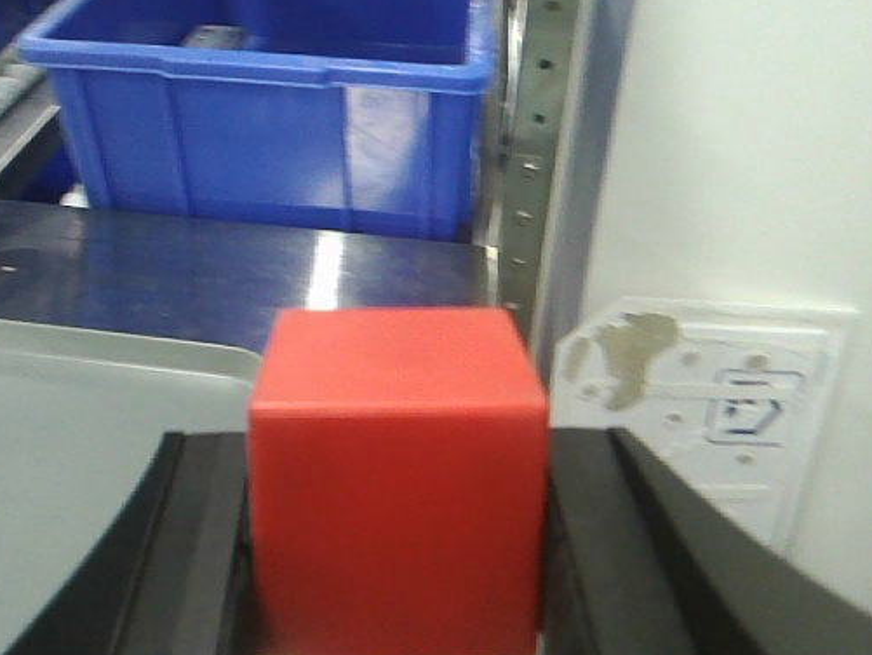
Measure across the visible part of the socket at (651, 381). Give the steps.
True size ≈ 31.3 cm
Opposite edges: (556, 354), (820, 431)
Apparent size = sqrt((820 - 556)^2 + (431 - 354)^2) = 275 px
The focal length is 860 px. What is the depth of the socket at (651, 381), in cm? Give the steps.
Depth = focal length * true size / apparent size = 860 * 31.3 / 275 = 97.9 cm
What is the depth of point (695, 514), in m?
0.089
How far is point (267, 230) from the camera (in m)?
0.676
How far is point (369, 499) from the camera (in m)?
0.095
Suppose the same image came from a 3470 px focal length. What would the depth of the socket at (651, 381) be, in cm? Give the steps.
Depth = focal length * true size / apparent size = 3470 * 31.3 / 275 = 394.9 cm
